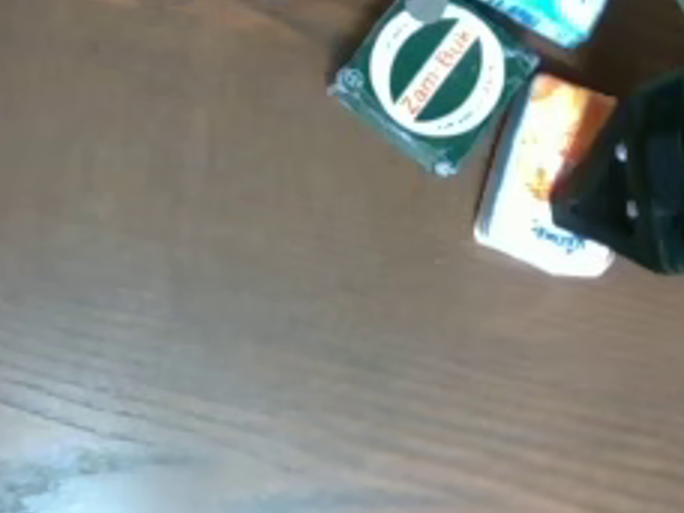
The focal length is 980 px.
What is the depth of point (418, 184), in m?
0.423
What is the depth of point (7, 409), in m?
0.401
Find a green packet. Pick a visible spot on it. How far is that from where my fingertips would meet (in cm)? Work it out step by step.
Where the fingertips would meet: pixel (288, 501), depth ≈ 9.5 cm
Green packet: pixel (433, 76), depth ≈ 40.1 cm
Forward = object depth − fingertip depth = 40.1 − 9.5 = 30.6 cm
Right of the fingertips ≈ 5.6 cm
Down from the fingertips ≈ -6.7 cm
Distance = √(forward² + right² + down²) = √(30.6² + 5.6² + (-6.7)²) = 31.8 cm
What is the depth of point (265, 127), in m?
0.419
